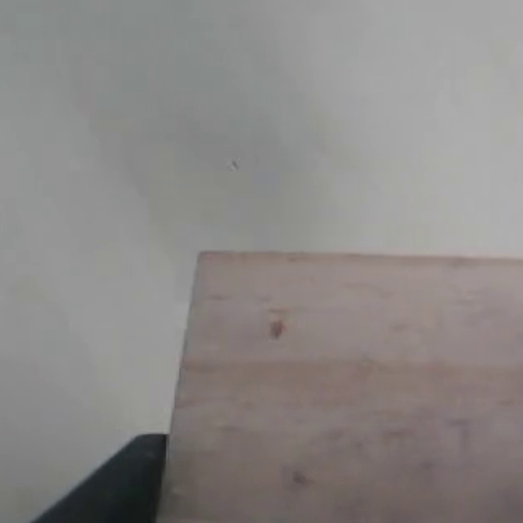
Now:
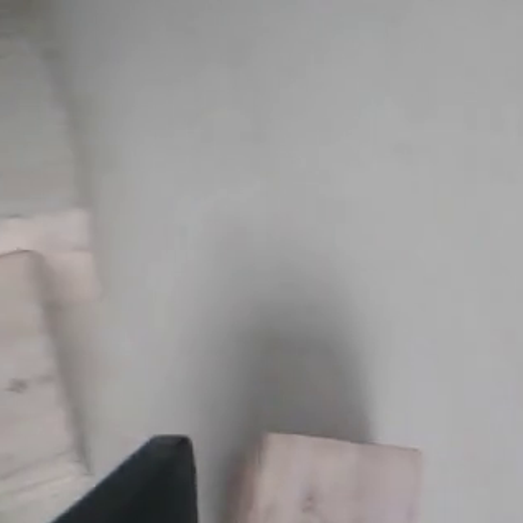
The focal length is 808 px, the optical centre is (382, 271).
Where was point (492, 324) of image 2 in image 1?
out of view
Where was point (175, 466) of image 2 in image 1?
on the gripper
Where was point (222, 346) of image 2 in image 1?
out of view
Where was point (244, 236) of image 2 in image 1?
out of view
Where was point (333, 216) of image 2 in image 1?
out of view
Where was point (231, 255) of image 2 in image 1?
out of view
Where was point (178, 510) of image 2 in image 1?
on the gripper
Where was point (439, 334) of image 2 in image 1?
out of view
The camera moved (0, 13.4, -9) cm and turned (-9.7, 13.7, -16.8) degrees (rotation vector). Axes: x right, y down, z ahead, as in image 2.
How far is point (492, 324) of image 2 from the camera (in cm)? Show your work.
In image 1: out of view, so can't triangulate
Depth ≈ 32.2 cm
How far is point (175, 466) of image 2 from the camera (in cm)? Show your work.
In image 1: it moves with the camera, so can't triangulate
Depth ≈ 10.6 cm
